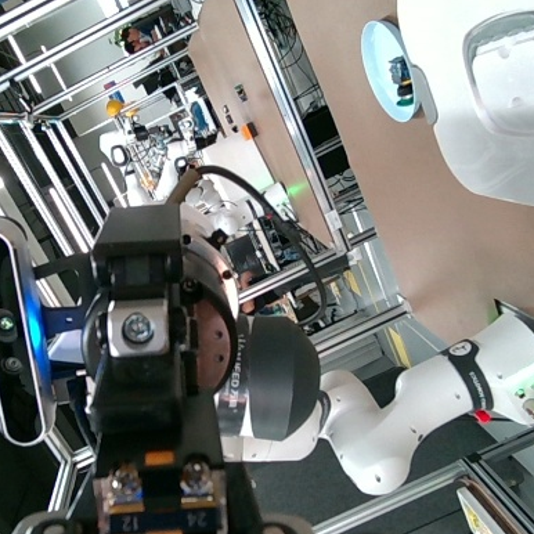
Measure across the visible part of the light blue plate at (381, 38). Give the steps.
Actual size ≈ 18.5 cm
Opposite edges: (371, 21), (406, 120)
Size in the image = √((406 − 371)² + (120 − 21)²) = 105 px
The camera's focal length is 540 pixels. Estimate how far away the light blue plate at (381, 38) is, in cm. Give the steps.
Depth = focal length × actual size ÷ size in the image = 540 × 18.5 ÷ 105 = 95.1 cm
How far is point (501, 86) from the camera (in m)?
0.444
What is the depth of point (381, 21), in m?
0.907
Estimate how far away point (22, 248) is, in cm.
22.7
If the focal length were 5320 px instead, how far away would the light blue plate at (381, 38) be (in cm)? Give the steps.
Depth = focal length × actual size ÷ size in the image = 5320 × 18.5 ÷ 105 = 937.3 cm
